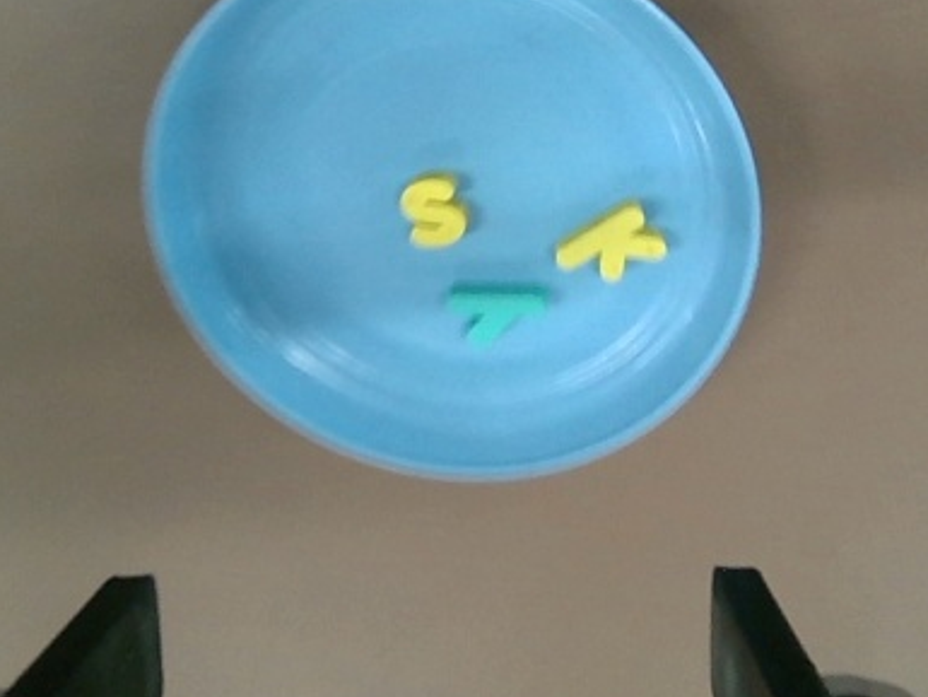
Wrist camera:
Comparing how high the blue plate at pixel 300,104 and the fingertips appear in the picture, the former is higher.
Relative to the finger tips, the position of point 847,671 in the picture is lower.
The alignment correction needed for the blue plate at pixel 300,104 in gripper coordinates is 5.4 cm to the left and 9.2 cm up.
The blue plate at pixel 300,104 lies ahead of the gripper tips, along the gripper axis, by 14.6 cm.
